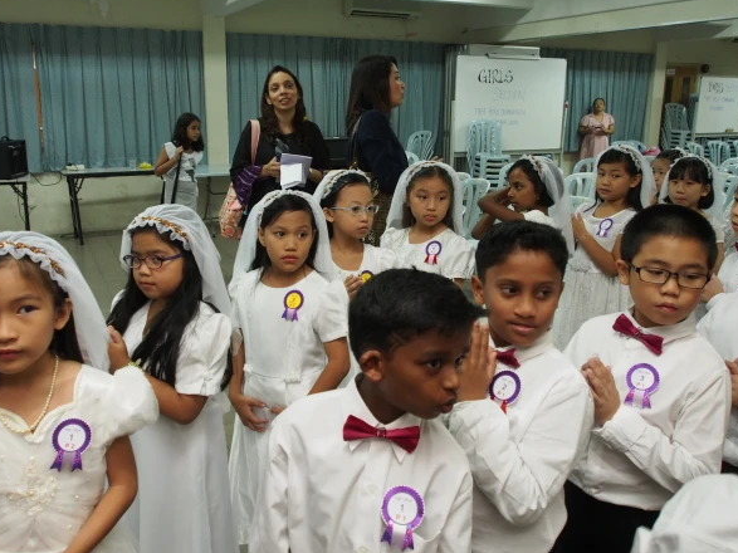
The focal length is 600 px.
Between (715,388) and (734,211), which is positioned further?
(734,211)

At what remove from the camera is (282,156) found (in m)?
2.49

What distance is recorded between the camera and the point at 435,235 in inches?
92.0

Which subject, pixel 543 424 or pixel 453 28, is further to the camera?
pixel 453 28

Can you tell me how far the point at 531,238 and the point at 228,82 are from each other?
6597 mm

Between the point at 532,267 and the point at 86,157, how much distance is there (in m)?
6.44

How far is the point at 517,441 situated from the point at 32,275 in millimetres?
901

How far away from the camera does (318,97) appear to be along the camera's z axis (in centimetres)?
750

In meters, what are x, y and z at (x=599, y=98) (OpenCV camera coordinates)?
(3.67, -2.85, 9.58)

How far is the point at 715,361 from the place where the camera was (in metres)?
1.21

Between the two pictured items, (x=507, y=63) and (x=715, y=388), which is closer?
(x=715, y=388)

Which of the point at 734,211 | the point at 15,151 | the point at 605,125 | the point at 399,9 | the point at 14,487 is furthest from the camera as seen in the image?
the point at 605,125

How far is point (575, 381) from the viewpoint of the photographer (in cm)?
107

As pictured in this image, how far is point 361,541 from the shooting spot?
2.99ft

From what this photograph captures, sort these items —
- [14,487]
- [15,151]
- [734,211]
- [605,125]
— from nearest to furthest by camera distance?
[14,487] → [734,211] → [15,151] → [605,125]

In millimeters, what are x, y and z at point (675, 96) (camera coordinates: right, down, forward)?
(5666, -3348, 11141)

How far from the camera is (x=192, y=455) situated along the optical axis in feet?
4.74

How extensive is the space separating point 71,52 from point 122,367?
6130 millimetres

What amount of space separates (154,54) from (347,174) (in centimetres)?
543

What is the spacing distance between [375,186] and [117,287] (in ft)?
9.42

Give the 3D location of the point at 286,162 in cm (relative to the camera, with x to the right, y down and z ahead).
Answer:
(-35, -48, 247)

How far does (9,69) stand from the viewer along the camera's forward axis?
5891 millimetres

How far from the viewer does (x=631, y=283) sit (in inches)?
51.9
